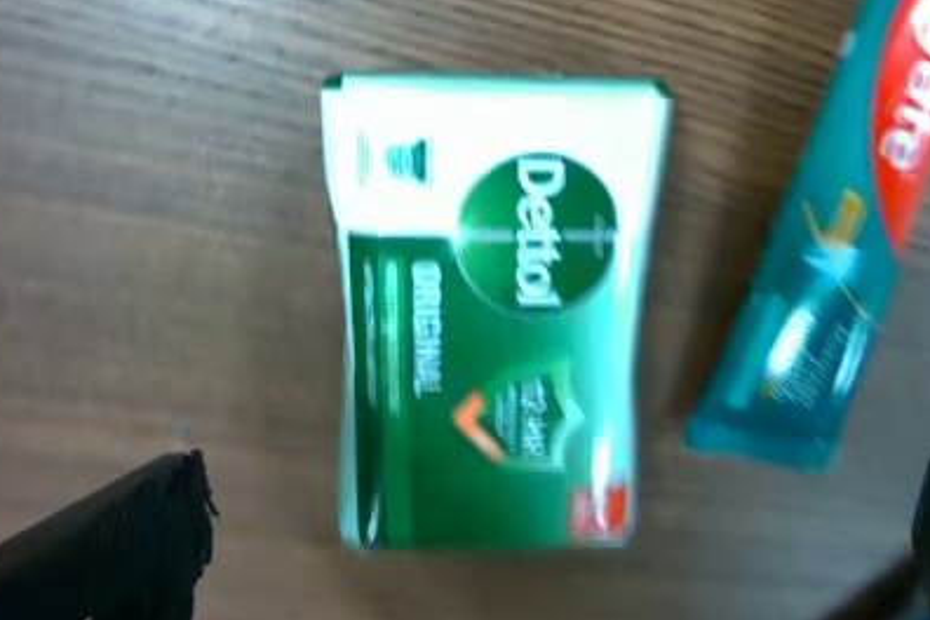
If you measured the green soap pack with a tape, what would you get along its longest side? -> 0.09 m
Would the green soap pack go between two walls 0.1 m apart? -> Yes
